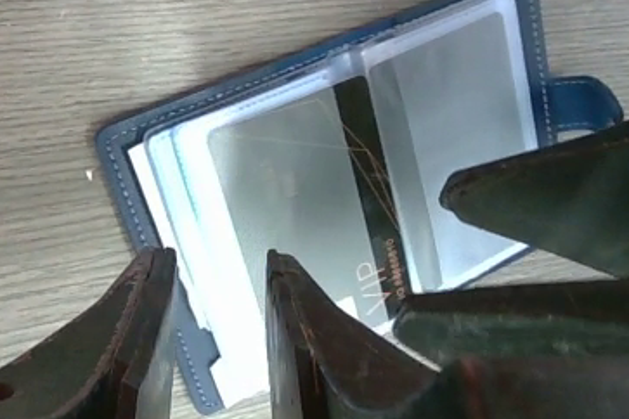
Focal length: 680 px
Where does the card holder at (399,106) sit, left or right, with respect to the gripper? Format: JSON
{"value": "right"}
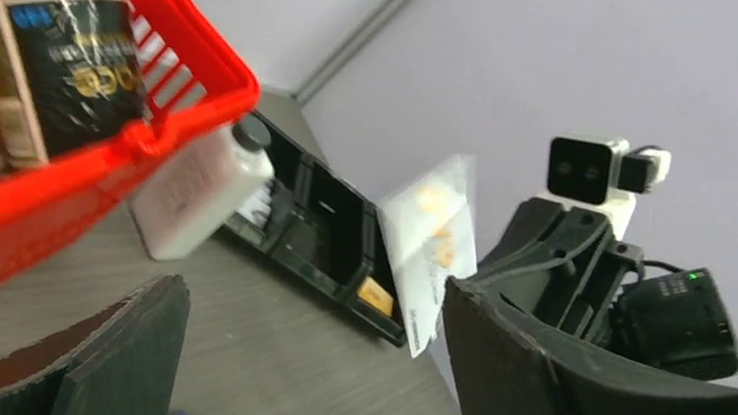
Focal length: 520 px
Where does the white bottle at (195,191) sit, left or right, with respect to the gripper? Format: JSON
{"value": "left"}
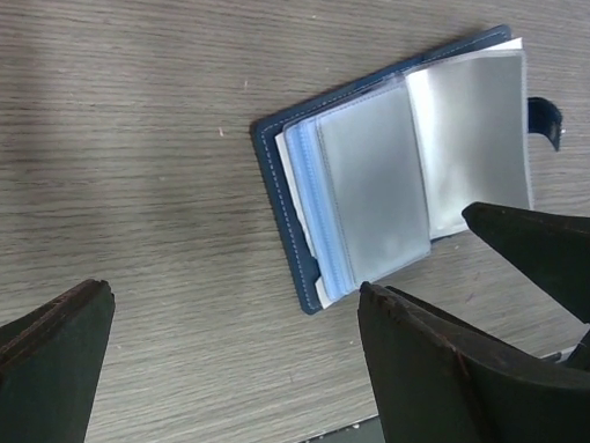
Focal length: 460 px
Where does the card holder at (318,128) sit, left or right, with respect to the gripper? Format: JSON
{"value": "right"}
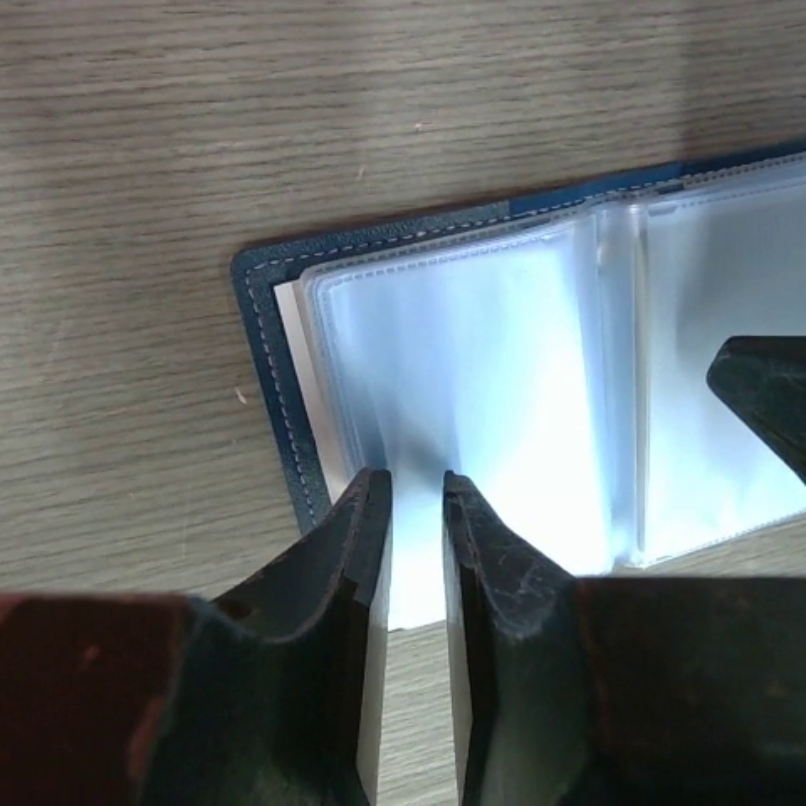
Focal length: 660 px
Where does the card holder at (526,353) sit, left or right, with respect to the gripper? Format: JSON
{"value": "right"}
